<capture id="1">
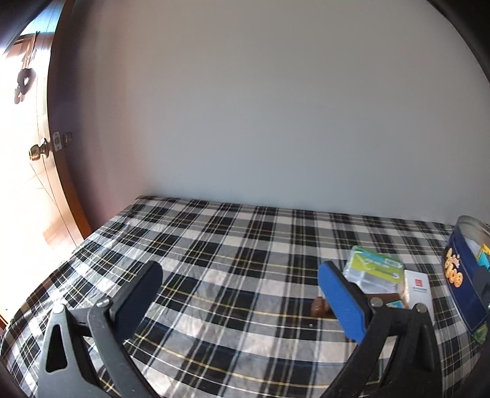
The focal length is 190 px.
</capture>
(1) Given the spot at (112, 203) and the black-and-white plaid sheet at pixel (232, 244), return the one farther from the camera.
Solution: the spot at (112, 203)
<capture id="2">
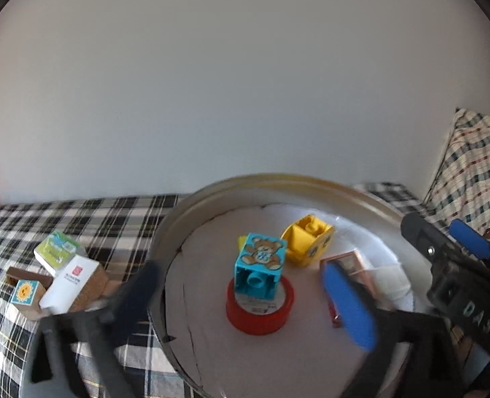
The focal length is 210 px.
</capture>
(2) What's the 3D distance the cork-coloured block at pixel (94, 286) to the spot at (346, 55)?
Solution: approx. 479 mm
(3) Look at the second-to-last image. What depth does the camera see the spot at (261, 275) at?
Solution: approx. 210 mm
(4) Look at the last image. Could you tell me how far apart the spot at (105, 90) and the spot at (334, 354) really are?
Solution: approx. 428 mm
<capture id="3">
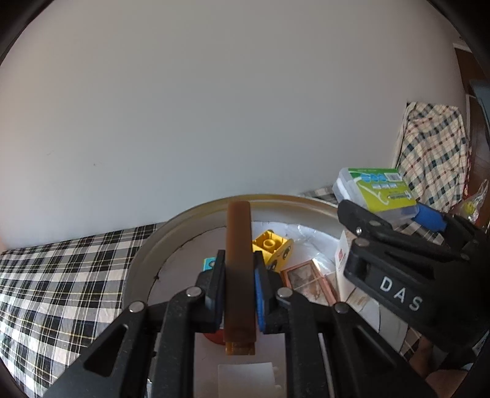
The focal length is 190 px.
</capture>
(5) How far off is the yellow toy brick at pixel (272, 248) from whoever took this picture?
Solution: approx. 198 mm
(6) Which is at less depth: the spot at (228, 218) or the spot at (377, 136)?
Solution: the spot at (228, 218)
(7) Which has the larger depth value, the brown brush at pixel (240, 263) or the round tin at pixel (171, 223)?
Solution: the round tin
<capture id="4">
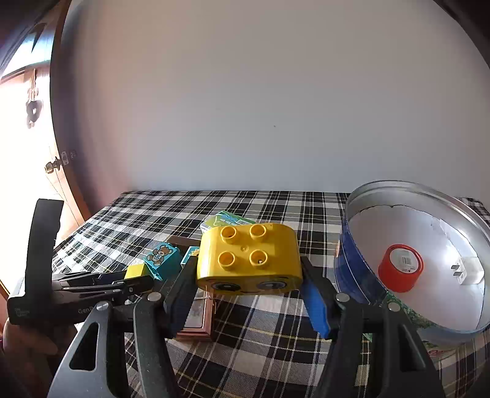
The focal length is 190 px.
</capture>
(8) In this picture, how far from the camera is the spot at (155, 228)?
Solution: approx. 330 mm
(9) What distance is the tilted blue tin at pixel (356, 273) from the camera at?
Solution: approx. 129 mm
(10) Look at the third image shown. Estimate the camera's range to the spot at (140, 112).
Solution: approx. 242 mm
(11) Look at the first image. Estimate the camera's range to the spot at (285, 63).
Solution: approx. 231 mm
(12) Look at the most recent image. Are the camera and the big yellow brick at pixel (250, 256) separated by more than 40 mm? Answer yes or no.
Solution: yes
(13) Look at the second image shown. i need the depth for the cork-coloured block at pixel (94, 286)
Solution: approx. 145 mm
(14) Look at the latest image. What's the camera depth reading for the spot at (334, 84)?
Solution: approx. 258 mm
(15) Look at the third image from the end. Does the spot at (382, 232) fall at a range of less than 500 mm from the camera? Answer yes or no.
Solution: yes
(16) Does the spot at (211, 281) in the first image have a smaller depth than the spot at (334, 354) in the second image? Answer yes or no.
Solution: no
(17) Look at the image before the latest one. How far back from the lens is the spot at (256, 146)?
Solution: approx. 327 mm
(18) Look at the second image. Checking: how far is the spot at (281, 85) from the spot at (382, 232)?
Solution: approx. 257 mm
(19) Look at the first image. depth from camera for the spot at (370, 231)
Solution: approx. 261 mm
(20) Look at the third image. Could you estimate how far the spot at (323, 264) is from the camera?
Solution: approx. 217 mm
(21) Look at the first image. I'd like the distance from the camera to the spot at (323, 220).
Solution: approx. 301 mm
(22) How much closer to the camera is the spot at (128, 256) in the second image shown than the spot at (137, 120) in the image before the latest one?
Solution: 40 mm
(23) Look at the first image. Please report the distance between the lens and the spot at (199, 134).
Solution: approx. 332 mm
